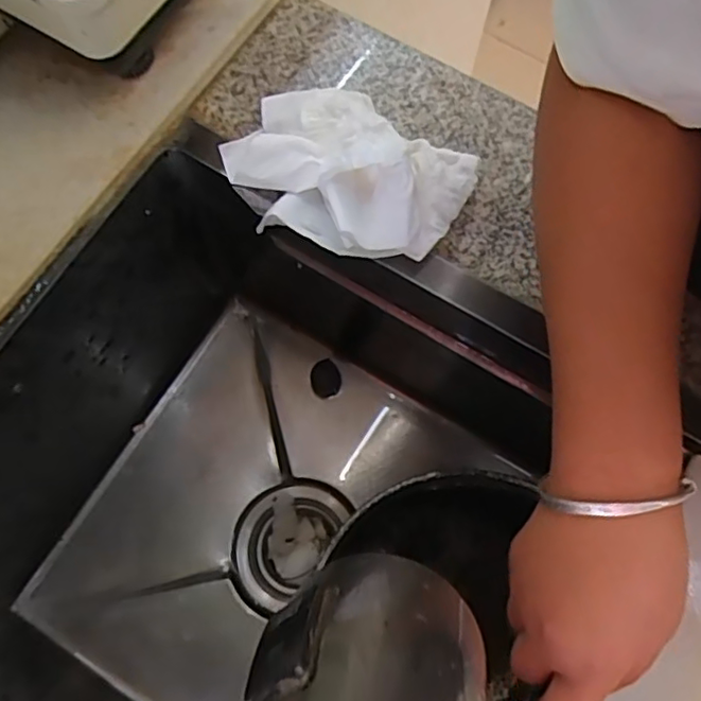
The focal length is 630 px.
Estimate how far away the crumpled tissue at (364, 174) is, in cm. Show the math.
Opposite edges: (219, 146), (458, 215)
Physical span ~ 15.1 cm
Apparent span = sqrt((458 - 219)**2 + (215 - 146)**2) = 249 px
Depth = focal length * physical span / apparent span = 630 * 15.1 / 249 = 38.2 cm
